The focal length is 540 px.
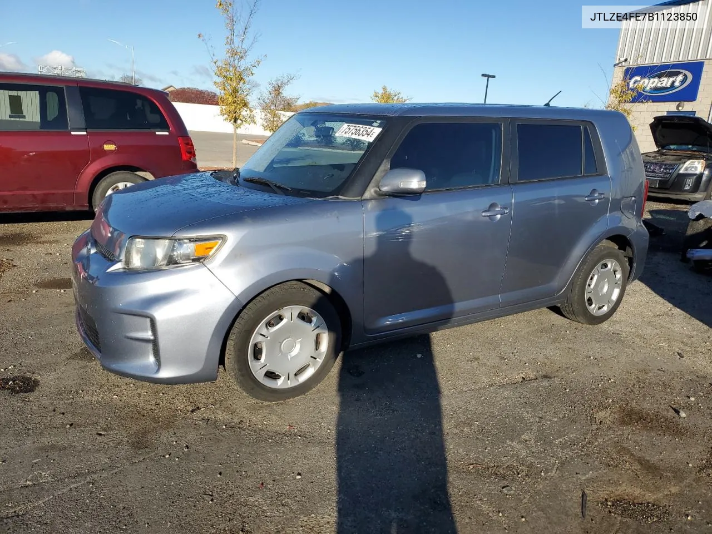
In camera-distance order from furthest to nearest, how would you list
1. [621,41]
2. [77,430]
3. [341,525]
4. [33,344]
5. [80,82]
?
[621,41] > [80,82] > [33,344] > [77,430] > [341,525]

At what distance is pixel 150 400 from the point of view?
3.35 meters

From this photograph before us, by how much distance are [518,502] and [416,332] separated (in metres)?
1.40

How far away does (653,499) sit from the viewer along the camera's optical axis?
2703mm

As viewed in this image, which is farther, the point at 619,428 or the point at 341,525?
the point at 619,428

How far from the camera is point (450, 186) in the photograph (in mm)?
3768

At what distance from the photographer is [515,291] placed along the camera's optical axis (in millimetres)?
4223

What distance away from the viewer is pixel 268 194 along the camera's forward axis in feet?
11.4

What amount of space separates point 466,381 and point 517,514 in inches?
51.8

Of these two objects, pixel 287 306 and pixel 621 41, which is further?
pixel 621 41

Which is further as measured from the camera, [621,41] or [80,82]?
[621,41]

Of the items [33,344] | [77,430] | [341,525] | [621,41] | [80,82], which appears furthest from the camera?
[621,41]

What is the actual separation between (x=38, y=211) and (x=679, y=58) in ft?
81.3

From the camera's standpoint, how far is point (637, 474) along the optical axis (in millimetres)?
2893

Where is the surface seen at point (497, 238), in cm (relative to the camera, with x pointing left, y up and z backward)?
(-102, 21, -392)

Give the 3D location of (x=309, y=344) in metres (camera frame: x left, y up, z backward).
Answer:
(0.29, -0.47, -3.34)

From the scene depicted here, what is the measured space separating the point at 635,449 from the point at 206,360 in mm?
2490

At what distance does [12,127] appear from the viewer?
6668 millimetres

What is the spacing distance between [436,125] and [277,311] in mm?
1720

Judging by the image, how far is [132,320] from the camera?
113 inches

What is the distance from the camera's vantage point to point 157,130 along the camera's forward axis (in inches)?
296

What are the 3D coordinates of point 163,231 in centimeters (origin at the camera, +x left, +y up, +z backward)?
(104, 19, -294)

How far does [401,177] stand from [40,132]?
5540 mm
